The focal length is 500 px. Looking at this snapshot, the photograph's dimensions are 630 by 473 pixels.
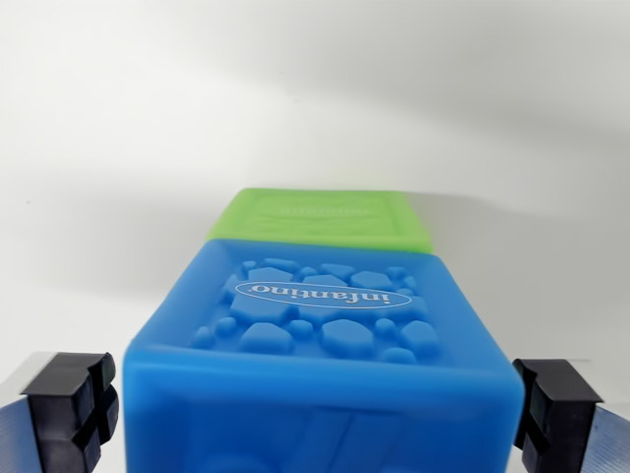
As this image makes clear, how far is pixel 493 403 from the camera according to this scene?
0.070 meters

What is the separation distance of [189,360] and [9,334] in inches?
5.81

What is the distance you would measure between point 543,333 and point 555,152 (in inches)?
2.53

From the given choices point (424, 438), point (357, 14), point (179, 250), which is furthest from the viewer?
point (179, 250)

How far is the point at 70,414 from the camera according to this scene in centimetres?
8.9

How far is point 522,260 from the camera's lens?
0.562 ft

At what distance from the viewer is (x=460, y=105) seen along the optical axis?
0.157 m

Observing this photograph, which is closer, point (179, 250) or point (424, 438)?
point (424, 438)

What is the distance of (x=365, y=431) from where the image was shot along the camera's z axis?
0.232 ft

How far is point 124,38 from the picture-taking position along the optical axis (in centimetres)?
15.3

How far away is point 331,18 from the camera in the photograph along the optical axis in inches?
5.93

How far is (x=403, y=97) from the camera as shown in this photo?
0.157 m

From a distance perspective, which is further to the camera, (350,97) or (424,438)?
(350,97)

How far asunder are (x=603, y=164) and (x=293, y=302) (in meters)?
0.128

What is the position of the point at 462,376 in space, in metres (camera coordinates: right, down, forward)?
(0.020, 0.020, 0.071)

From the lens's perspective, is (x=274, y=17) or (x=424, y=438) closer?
(x=424, y=438)

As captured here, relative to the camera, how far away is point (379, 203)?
15.2cm

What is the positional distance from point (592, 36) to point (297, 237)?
111 millimetres

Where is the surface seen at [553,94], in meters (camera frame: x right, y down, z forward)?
(0.072, -0.045, 0.156)

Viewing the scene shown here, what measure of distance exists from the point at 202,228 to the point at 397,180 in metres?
0.067

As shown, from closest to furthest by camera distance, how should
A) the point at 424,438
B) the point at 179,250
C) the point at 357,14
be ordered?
1. the point at 424,438
2. the point at 357,14
3. the point at 179,250

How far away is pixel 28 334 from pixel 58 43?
10.1 centimetres

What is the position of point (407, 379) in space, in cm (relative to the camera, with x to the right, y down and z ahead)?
(1.2, 2.0, 7.0)
